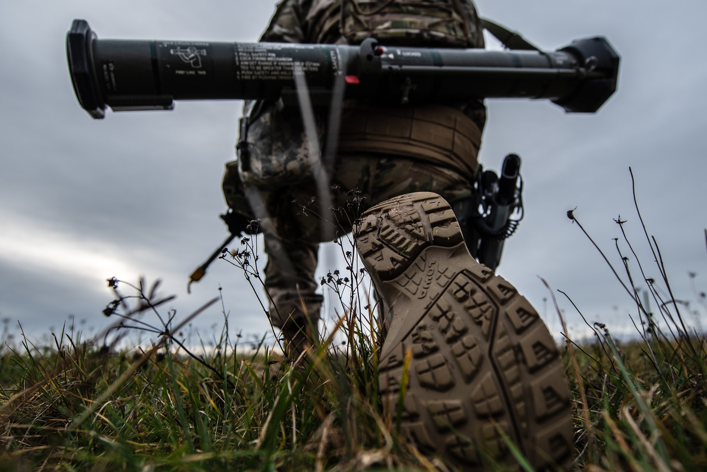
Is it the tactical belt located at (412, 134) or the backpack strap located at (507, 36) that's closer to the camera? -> Should be the tactical belt.
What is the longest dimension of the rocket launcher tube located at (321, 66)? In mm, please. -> That's around 968 millimetres.
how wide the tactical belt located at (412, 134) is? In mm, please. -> Just about 99 millimetres.
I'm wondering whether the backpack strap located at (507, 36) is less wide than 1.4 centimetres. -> no
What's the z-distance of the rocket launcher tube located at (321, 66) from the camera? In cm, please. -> The depth is 99.2 centimetres.
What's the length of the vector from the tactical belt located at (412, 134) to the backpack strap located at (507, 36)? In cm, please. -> Close to 38.2 centimetres.
